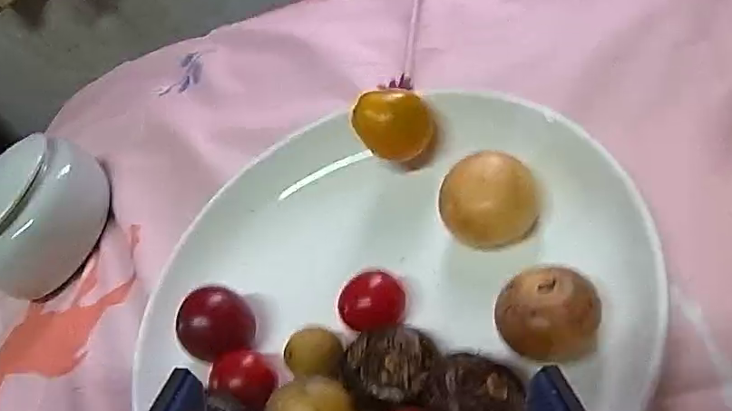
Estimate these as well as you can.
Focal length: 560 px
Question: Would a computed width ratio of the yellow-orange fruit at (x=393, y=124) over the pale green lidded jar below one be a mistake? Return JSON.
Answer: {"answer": "no"}

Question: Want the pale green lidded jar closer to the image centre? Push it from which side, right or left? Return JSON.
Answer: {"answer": "left"}

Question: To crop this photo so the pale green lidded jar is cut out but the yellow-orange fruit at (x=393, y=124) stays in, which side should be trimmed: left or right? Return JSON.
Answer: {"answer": "left"}

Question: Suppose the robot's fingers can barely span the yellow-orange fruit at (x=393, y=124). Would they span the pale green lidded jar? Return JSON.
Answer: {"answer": "no"}

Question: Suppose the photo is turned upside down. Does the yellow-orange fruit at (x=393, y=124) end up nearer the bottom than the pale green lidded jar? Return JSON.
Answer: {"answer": "yes"}

